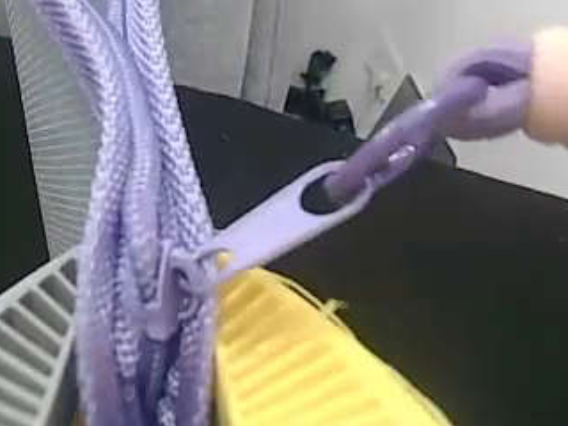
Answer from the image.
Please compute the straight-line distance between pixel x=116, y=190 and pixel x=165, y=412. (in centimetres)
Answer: 3.1
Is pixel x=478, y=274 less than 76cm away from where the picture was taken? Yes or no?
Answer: yes
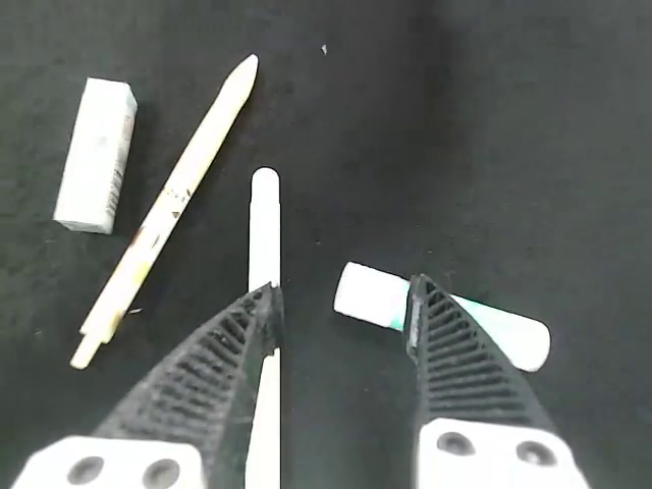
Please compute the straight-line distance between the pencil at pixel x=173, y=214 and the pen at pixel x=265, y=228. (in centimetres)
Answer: 3.7
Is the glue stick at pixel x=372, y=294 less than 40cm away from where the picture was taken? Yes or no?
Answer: yes
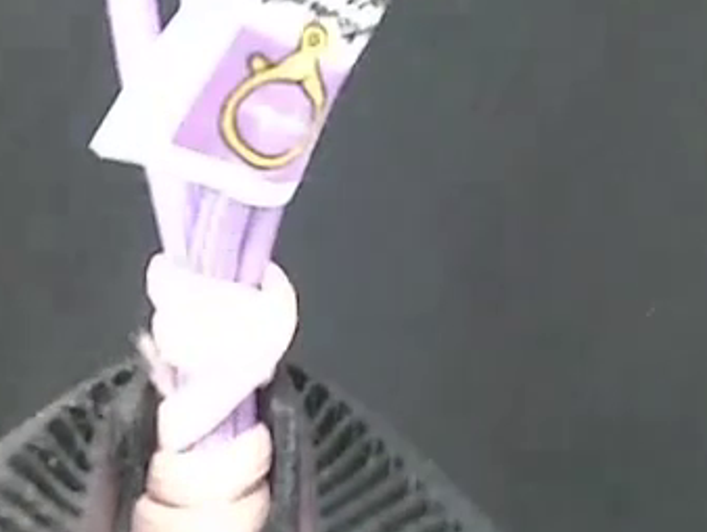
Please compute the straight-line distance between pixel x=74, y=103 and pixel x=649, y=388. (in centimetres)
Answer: 19.2
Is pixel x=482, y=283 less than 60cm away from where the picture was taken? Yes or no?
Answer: yes
